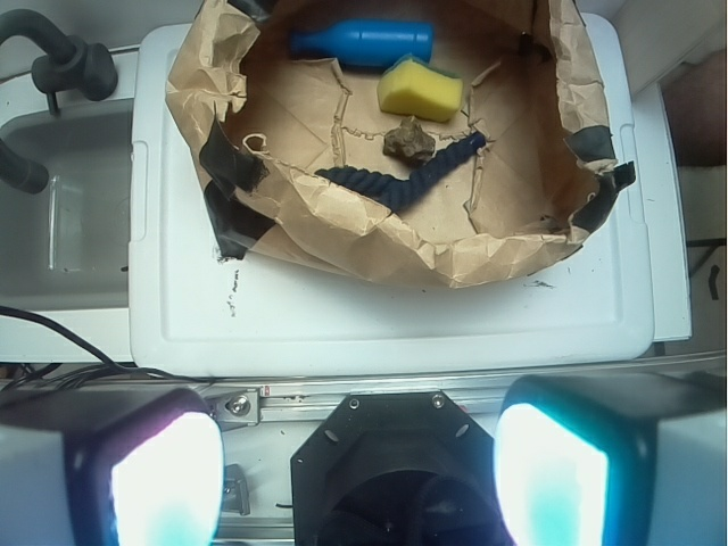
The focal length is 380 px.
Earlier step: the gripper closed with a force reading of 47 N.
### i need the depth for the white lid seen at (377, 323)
11.2 in

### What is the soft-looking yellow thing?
A sponge

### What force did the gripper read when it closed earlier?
47 N

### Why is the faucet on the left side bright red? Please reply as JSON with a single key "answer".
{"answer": "The faucet on the left isn't bright red; it is dark grey."}

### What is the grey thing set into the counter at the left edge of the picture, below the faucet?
A sink basin

